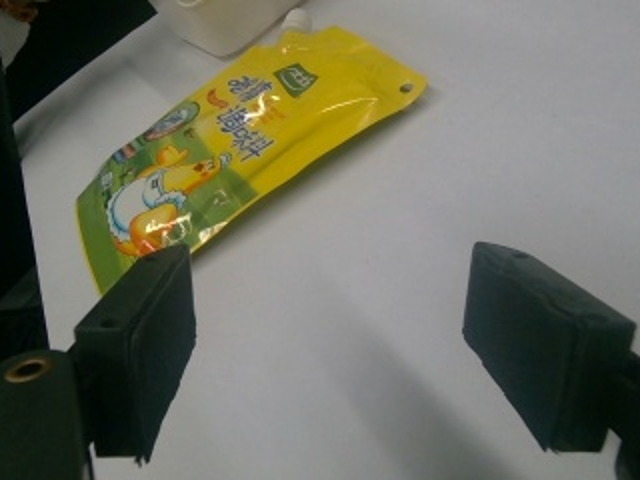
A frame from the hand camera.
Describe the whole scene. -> A yellow and green pouch with a white spout cap, a cartoon chicken and Chinese writing lies on a white surface. Two dark gripper jaws are open at the lower left and right, and part of a whitish container shows at the top edge. The area at the upper left beyond the surface is dark.
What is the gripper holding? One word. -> Nothing
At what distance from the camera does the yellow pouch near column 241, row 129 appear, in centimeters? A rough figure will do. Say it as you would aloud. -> twenty-five centimetres
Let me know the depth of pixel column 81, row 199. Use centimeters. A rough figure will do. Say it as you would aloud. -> twenty-seven centimetres
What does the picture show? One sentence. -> An open gripper with dark jaws is over a white surface where a yellow and green spouted pouch with a cartoon chicken lies.
